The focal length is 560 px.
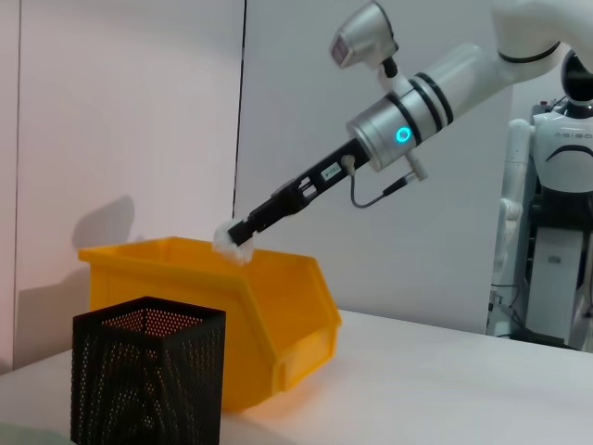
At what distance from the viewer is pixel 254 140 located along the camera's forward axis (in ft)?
2.892

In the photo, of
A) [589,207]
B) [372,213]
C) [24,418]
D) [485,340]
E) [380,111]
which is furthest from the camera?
[589,207]

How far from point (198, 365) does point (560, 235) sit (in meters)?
2.181

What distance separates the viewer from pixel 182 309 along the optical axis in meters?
0.407

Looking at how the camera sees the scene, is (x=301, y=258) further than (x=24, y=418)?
Yes

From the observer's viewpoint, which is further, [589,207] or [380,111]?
[589,207]

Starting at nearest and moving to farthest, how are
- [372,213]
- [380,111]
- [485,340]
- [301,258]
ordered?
[380,111], [301,258], [485,340], [372,213]

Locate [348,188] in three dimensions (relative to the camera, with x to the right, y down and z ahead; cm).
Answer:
(8.7, -5.4, 83.7)

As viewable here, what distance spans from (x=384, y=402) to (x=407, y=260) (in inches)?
12.87

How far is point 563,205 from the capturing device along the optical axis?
2.153m

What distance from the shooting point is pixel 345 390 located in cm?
54.5

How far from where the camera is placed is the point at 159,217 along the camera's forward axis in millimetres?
742

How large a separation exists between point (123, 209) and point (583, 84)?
1774 millimetres

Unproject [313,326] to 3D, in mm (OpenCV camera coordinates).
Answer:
(23, 102, 564)

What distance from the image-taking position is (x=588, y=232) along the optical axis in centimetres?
217.3

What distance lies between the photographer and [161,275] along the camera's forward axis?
488 millimetres

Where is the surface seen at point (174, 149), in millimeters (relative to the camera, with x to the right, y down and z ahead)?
(-154, -100, 752)

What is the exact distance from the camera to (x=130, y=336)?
1.106 feet

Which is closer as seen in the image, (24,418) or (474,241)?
(24,418)

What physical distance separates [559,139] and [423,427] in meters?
1.852

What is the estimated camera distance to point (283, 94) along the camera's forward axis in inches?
33.78

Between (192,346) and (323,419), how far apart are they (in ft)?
0.588

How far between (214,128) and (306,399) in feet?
1.472
